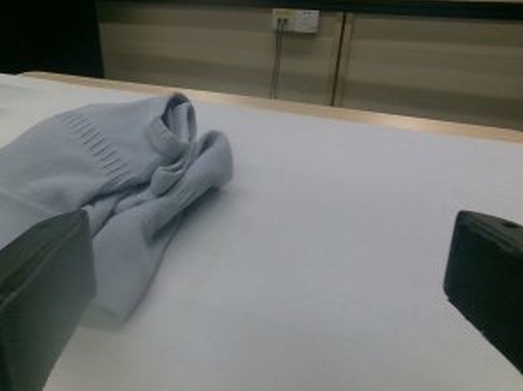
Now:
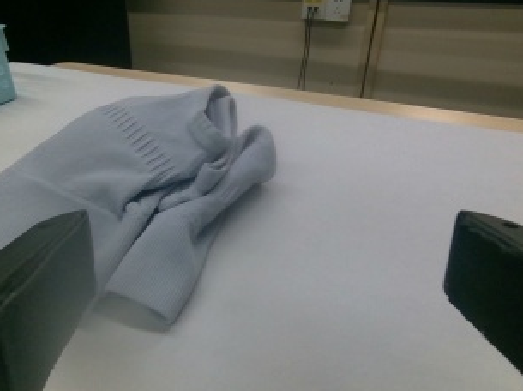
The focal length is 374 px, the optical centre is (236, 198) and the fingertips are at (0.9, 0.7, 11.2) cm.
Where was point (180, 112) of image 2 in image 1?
[138, 118]
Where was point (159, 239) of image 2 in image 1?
[113, 241]
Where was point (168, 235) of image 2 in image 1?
[122, 237]
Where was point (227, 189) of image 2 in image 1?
[182, 191]
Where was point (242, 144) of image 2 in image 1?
[200, 149]
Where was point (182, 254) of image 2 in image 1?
[136, 255]
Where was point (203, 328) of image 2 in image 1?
[154, 325]
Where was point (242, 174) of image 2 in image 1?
[198, 176]
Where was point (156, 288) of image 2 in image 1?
[108, 288]
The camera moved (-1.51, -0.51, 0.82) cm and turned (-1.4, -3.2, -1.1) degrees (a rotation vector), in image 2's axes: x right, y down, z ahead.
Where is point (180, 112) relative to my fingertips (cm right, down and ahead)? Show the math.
Same point in image 1: (138, 118)
Lens distortion: small
With the camera's turn undone = (138, 118) rotated by (1.4, 3.2, 1.1) degrees = (161, 108)
Disparity in x = 161 − 180 = -19 px
Pixels from centre = 161 − 236 = -75 px
Depth = (focal length × move right − pixels from centre × move ahead) ÷ disparity = (374 × (-1.51) − (-75) × 0.82) ÷ (-19) = (-564.74 − (-61.5)) ÷ (-19) = -503.24 ÷ (-19) = 26.5 cm
Right of the camera = (x − centre x) × depth ÷ focal length = (180 − 236) × 26.5 ÷ 374 = -4.0 cm
Down from the camera = (y − centre y) × depth ÷ focal length = (112 − 198) × 26.5 ÷ 374 = -6.1 cm
From the fingertips = (right, down, depth) − fingertips = (-4.0, -6.1, 26.5) − (0.9, 0.7, 11.2) = (-4.9, -6.8, 15.3) cm
Between the fingers? no
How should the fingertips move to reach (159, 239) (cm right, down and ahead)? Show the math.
Same point in image 1: (113, 241)
Lens distortion: small
With the camera's turn undone = (113, 241) rotated by (1.4, 3.2, 1.1) degrees = (135, 229)
Disparity in x = 135 − 159 = -24 px
Pixels from centre = 135 − 236 = -101 px
Depth = (focal length × move right − pixels from centre × move ahead) ÷ disparity = (374 × (-1.51) − (-101) × 0.82) ÷ (-24) = (-564.74 − (-82.82)) ÷ (-24) = -481.92 ÷ (-24) = 20.1 cm
Right of the camera = (x − centre x) × depth ÷ focal length = (159 − 236) × 20.1 ÷ 374 = -4.1 cm
Down from the camera = (y − centre y) × depth ÷ focal length = (239 − 198) × 20.1 ÷ 374 = 2.2 cm
From the fingertips = (right, down, depth) − fingertips = (-4.1, 2.2, 20.1) − (0.9, 0.7, 11.2) = (-5.0, 1.5, 8.9) cm
Between the fingers? no
